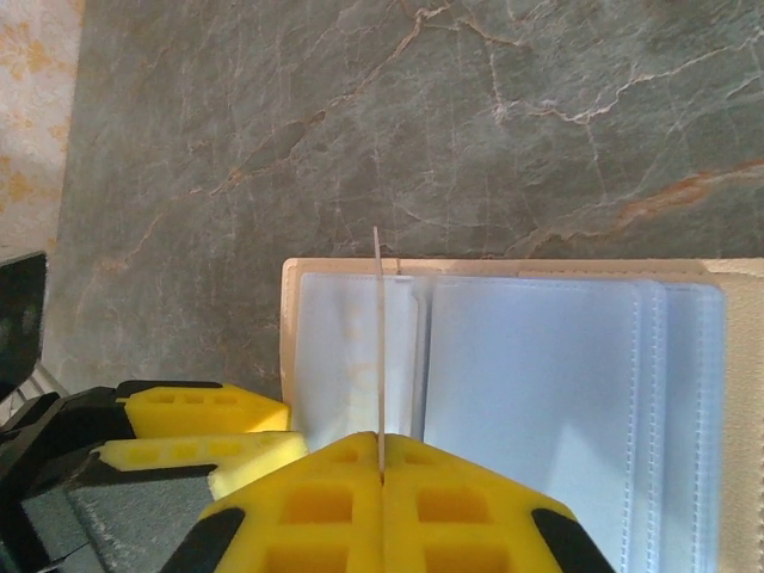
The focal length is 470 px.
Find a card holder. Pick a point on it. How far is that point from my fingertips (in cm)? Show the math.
Where the fingertips would meet: at (388, 458), depth ≈ 9.3 cm
Card holder: at (547, 376), depth ≈ 11.6 cm
Ahead = object depth - fingertip depth = 11.6 - 9.3 = 2.3 cm
Right of the fingertips ≈ 4.0 cm
Down from the fingertips ≈ -1.2 cm
Straight-line distance = sqrt(ahead^2 + right^2 + down^2) = sqrt(2.3^2 + 4.0^2 + (-1.2)^2) = 4.8 cm
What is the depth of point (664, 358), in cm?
9.9
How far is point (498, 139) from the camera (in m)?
0.140
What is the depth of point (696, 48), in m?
0.107
